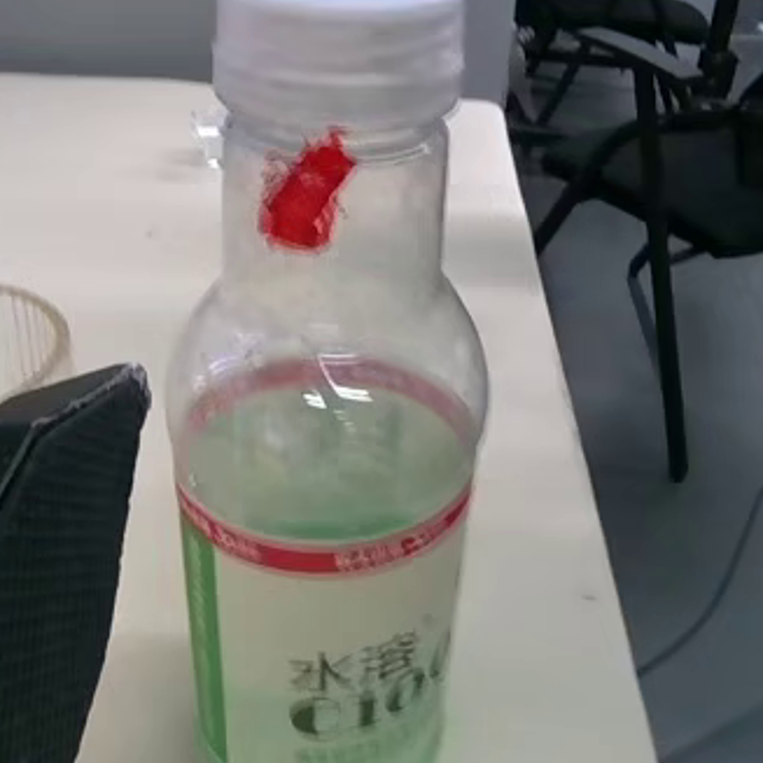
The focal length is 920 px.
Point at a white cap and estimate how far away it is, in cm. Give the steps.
Pixel: (332, 38)
Edges: (218, 34), (460, 43)
Size in pixels = sqrt((460 - 218)**2 + (43 - 34)**2) = 242 px
Real size ~ 3.8 cm
Distance from the camera = focal length * real size / size in pixels = 920 * 3.8 / 242 = 14.4 cm
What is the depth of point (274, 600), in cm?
17.7
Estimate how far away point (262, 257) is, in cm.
16.0
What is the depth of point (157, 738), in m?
0.239
